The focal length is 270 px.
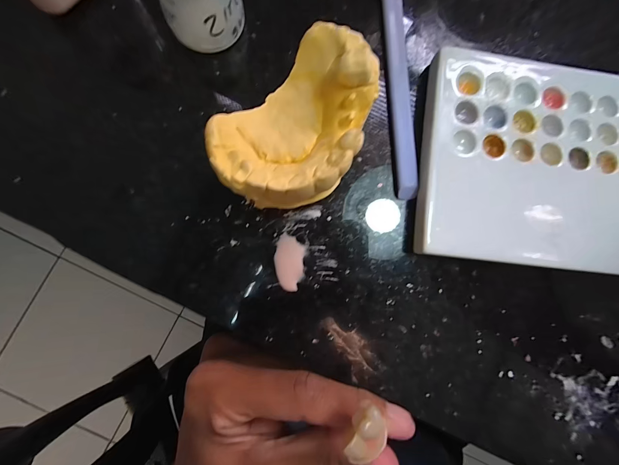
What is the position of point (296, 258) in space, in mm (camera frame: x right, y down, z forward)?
(-6, 12, 120)

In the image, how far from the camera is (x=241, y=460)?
0.119 m

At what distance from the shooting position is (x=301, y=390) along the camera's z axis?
4.32 inches

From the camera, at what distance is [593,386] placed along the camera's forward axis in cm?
12.7

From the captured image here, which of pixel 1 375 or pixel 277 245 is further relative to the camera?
pixel 1 375

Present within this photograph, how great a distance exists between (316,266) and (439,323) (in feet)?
0.205

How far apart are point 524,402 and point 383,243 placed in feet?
0.322

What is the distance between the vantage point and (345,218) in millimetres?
123

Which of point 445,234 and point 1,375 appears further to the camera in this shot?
point 1,375

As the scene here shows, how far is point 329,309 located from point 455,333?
6.0cm

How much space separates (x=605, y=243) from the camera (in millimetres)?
121

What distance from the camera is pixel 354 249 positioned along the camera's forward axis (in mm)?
123

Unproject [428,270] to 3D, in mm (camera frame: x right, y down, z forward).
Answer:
(55, 18, 124)

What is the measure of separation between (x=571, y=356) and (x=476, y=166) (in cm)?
10.2

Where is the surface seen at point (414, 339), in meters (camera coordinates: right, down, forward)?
(0.048, 0.049, 0.122)

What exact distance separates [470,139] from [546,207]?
0.151ft

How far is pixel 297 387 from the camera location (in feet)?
0.363

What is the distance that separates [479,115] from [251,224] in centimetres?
11.3

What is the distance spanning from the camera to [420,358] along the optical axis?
122 mm

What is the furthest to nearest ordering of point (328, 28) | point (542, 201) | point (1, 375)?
point (1, 375)
point (542, 201)
point (328, 28)

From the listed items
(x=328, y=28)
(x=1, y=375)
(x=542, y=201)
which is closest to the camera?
(x=328, y=28)

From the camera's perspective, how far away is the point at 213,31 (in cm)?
11.2
